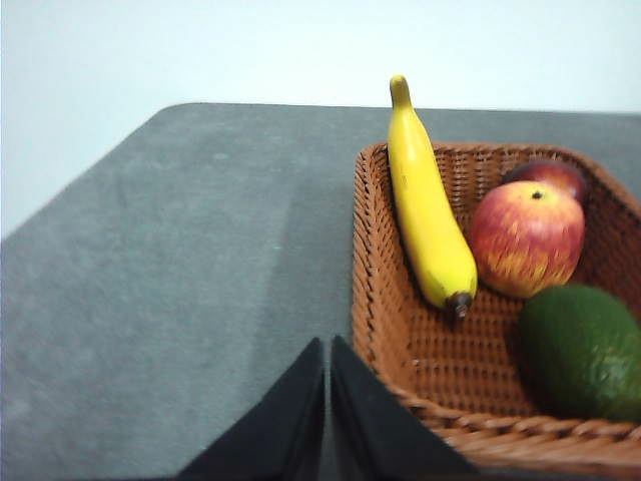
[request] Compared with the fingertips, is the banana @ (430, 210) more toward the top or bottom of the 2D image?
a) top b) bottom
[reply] a)
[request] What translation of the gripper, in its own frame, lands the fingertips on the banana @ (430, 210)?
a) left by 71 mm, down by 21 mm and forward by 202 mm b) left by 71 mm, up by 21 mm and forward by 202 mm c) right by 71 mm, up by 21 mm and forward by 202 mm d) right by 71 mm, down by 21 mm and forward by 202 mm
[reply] d)
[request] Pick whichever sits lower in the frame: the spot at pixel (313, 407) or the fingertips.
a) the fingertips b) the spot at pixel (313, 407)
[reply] b)
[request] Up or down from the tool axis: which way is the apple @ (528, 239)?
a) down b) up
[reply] a)
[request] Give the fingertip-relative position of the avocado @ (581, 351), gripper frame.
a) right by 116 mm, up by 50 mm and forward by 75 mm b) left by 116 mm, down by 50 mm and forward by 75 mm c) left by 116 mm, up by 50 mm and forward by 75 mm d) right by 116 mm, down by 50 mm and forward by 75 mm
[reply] d)
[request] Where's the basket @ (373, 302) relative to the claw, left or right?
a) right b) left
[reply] a)
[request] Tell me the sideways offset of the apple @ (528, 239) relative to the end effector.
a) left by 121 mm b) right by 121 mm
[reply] b)
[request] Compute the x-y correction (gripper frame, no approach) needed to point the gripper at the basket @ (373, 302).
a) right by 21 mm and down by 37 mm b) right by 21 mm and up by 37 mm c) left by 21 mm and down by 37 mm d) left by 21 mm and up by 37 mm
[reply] a)
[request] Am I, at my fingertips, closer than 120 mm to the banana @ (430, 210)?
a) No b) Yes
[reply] a)
